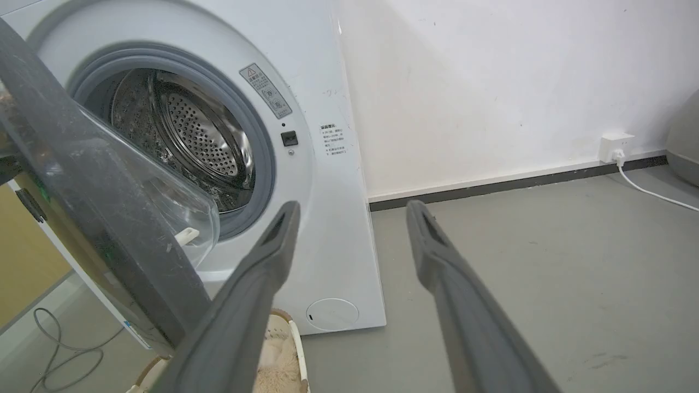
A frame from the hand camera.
Operator: Which one is closer to the lens, pixel column 236, row 40 or pixel column 540, row 290, in this image?
Robot: Should be pixel column 236, row 40.
Operator: Which one is closer to the lens, pixel column 292, row 183 or pixel column 164, row 117, in this image?
Robot: Should be pixel column 292, row 183.
Operator: Which one is closer to the lens, pixel column 567, row 117 or pixel column 166, row 104, in this image?
Robot: Should be pixel column 166, row 104.
Operator: Tell me the distance from the camera to pixel column 445, row 54. Use inches.
Robot: 30.3 in or so.
